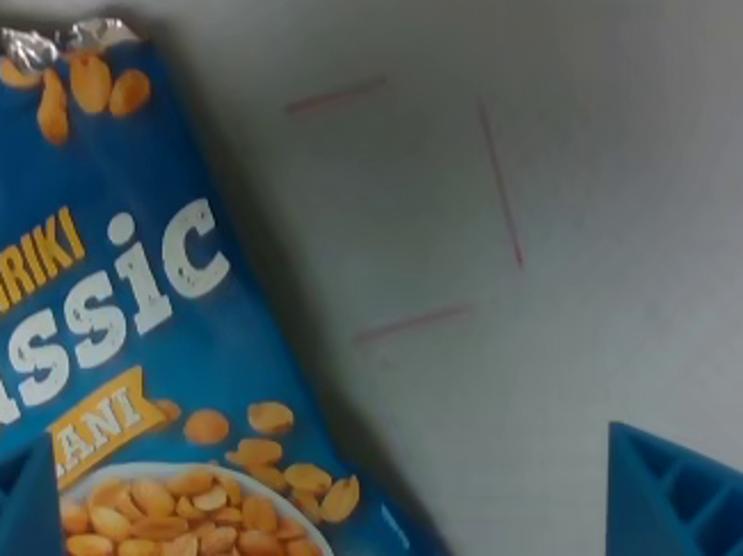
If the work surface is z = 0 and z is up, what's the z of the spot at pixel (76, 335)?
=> 1.3 inches
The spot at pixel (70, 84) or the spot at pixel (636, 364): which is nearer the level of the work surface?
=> the spot at pixel (636, 364)
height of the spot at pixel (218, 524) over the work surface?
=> 1.0 inches
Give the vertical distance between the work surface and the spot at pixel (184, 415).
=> 1.2 inches
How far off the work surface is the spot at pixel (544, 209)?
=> 0.0 inches
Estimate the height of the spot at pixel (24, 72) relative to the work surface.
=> 1.2 inches
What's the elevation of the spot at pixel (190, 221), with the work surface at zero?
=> 1.2 inches
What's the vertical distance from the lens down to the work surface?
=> 14.6 inches
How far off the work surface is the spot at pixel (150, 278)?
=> 1.2 inches
